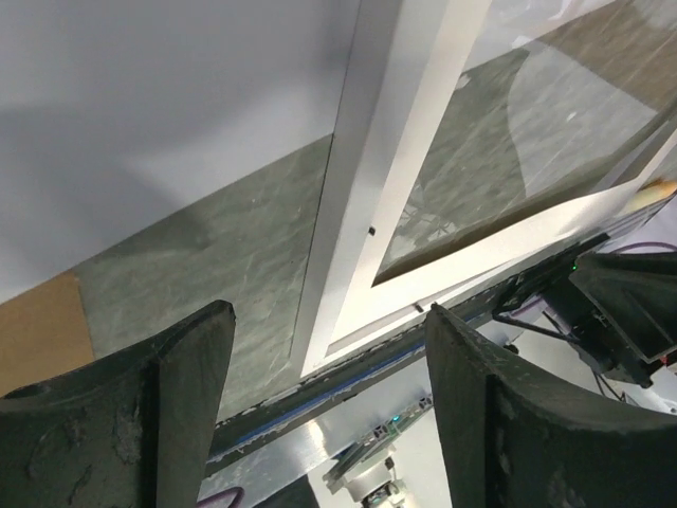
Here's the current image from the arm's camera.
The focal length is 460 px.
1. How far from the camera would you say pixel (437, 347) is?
12.7 centimetres.
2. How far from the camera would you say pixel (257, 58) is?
11.1 centimetres.
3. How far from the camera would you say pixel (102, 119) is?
10.1 centimetres.
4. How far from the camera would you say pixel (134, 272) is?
14.7 centimetres.
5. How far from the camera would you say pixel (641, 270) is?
33.8 centimetres.
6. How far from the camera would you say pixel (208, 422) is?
12.5 centimetres.
